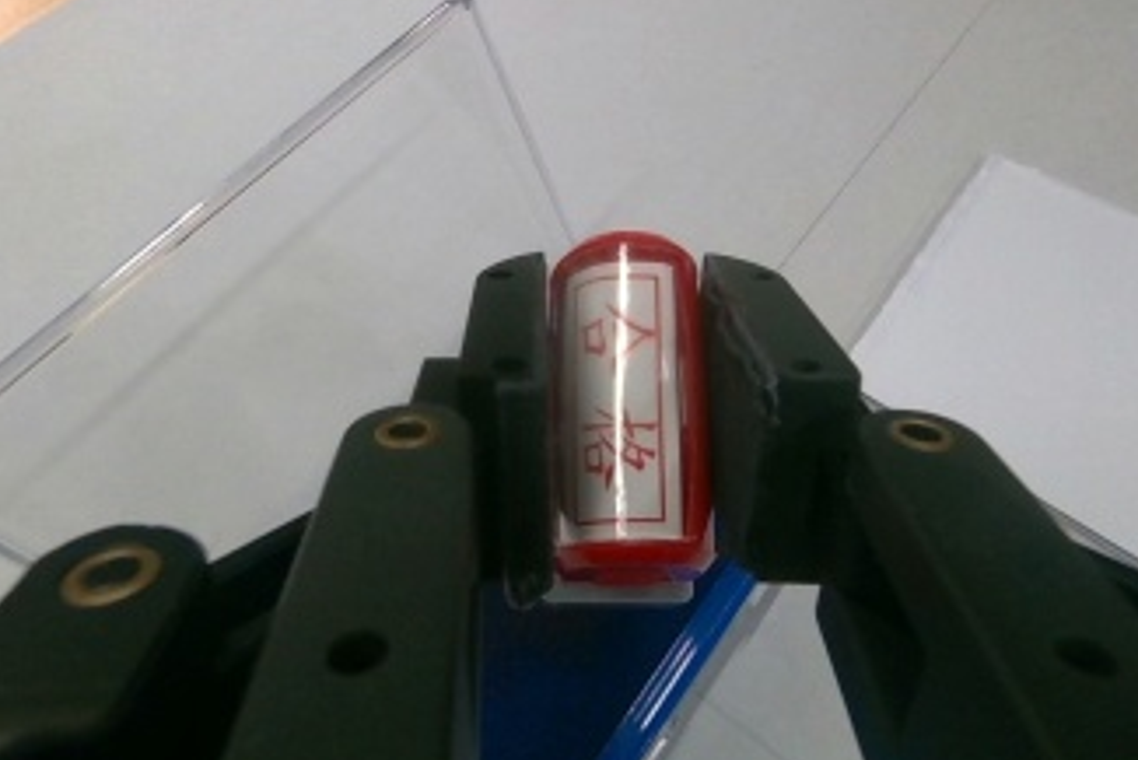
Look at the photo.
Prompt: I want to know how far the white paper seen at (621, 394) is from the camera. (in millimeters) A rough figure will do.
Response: about 110 mm

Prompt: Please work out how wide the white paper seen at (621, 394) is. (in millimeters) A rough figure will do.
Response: about 16 mm

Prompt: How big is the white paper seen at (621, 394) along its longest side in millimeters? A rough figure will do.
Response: about 41 mm

